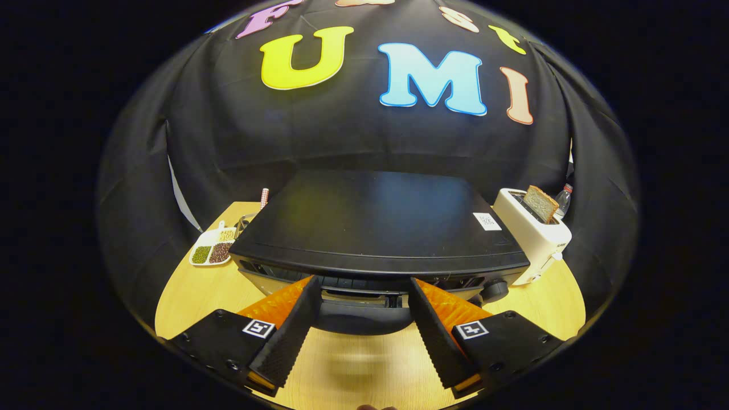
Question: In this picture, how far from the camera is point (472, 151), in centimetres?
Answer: Depth: 50.2 cm.

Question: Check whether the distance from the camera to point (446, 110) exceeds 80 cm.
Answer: No.

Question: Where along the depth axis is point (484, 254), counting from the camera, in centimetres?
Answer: Around 14.5 cm.

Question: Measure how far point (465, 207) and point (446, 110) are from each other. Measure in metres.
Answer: Looks like 0.401 m.

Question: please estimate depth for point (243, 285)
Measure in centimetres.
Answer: I'd say 24.8 cm.

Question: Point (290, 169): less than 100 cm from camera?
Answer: Yes.

